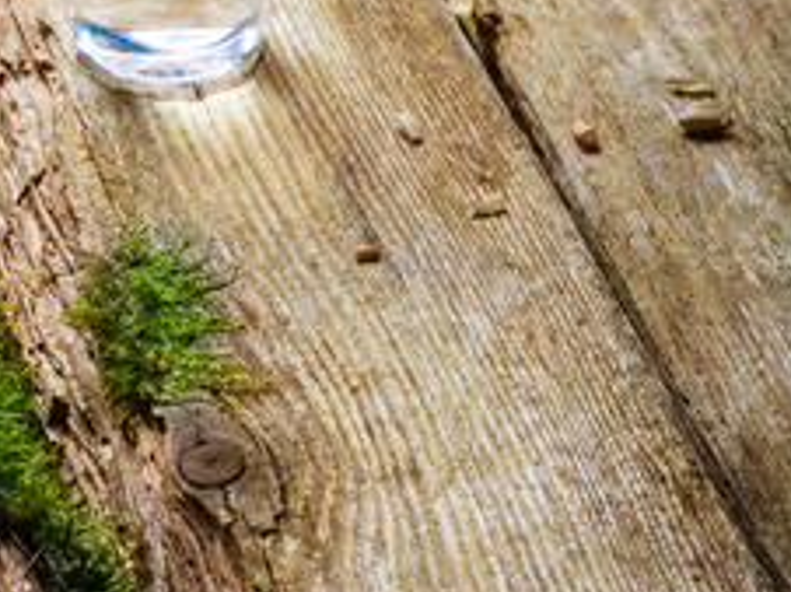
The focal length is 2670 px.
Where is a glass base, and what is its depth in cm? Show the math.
Pixel: (166, 19)
Edges: (71, 8), (260, 26)
Size in pixels = sqrt((260 - 71)^2 + (26 - 8)^2) = 190 px
Actual size ≈ 3.5 cm
Depth = focal length * actual size / size in pixels = 2670 * 3.5 / 190 = 49.2 cm
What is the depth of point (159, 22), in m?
0.49
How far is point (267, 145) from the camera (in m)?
0.49
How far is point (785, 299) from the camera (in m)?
0.47
